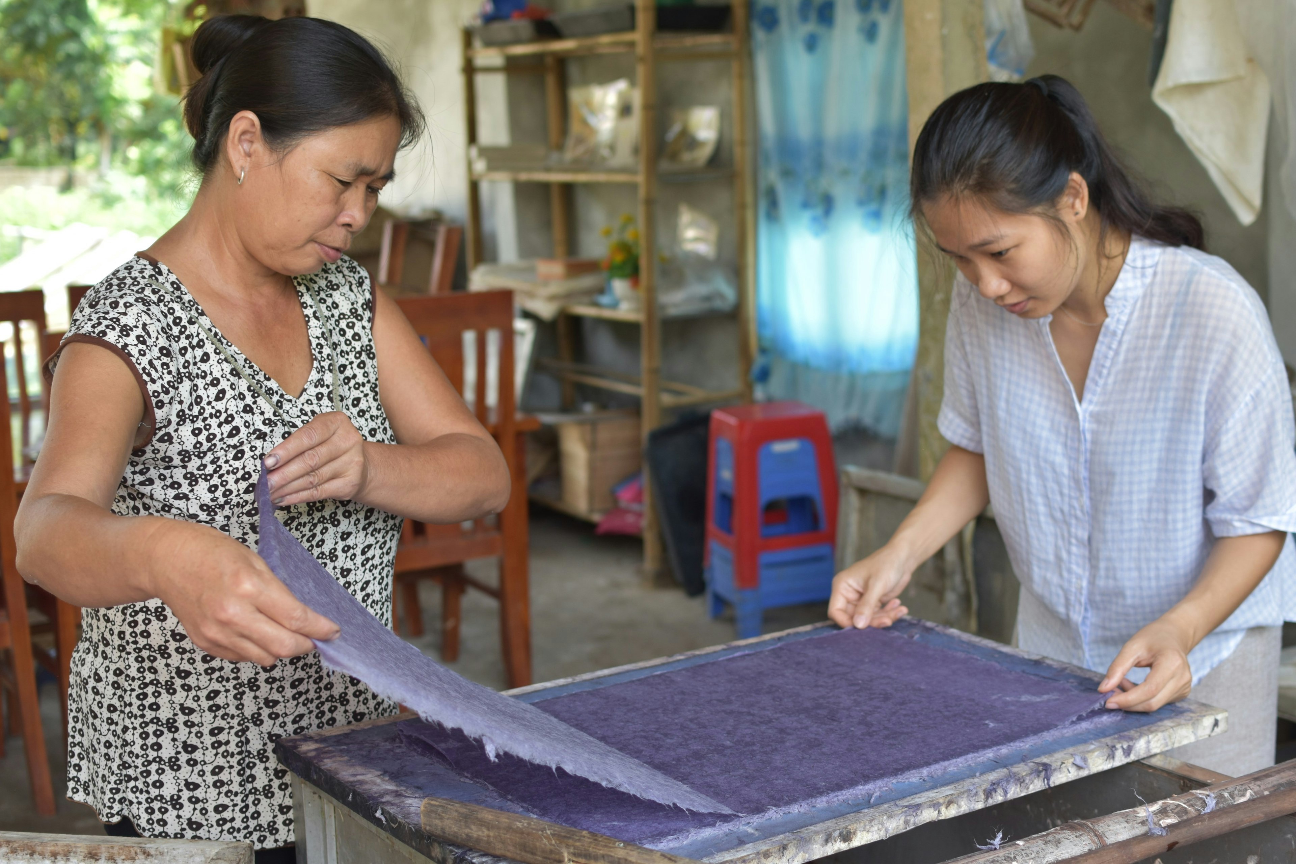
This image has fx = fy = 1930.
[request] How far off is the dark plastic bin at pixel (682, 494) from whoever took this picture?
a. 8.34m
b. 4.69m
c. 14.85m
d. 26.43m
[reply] b. 4.69m
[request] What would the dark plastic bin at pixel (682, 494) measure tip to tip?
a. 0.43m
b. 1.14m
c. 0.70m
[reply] a. 0.43m
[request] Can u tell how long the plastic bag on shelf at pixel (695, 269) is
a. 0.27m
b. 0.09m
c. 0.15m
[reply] a. 0.27m
